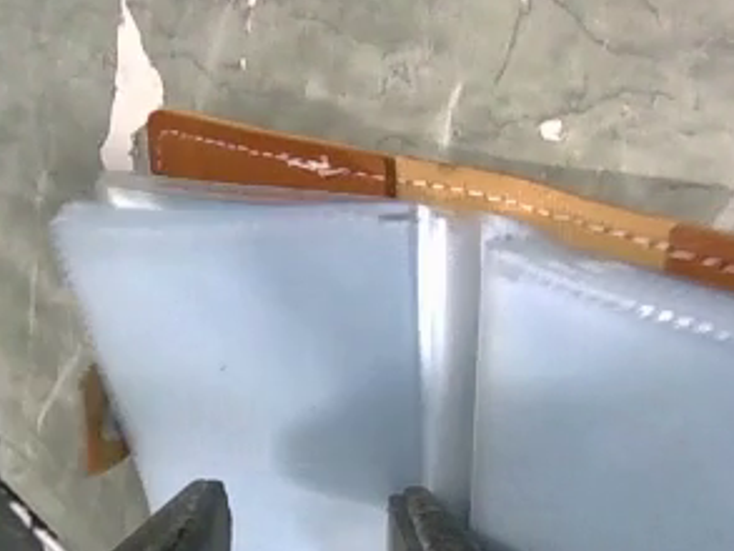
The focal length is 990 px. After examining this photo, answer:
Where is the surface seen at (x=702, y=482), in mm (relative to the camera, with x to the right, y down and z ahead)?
(37, 23, 108)

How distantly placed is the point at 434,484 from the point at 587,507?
0.028 m

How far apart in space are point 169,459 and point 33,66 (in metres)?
0.089

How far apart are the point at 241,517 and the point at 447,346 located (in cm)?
5.7

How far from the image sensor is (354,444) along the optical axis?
0.149 metres

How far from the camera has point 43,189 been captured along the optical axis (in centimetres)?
21.6

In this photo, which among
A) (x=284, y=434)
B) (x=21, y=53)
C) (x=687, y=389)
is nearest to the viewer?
(x=687, y=389)

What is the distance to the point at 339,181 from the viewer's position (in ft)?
0.481

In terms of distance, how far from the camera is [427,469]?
143 mm

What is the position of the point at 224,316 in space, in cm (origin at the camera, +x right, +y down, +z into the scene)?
(-2.3, 0.7, 15.6)

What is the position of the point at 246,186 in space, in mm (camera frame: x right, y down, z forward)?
(-19, -14, 161)

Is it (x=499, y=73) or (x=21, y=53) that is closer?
(x=499, y=73)

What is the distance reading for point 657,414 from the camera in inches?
4.36

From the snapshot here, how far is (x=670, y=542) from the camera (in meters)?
0.113

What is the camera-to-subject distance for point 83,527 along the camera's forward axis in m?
0.243

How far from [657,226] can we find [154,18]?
0.326 ft

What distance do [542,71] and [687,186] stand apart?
0.023 metres

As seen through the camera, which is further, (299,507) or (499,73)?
(299,507)

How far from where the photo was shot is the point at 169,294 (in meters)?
0.160

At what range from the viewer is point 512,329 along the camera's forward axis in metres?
0.123

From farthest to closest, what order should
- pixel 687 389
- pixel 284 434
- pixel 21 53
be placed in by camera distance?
1. pixel 21 53
2. pixel 284 434
3. pixel 687 389

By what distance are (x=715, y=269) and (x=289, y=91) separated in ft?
0.237

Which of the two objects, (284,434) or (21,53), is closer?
(284,434)
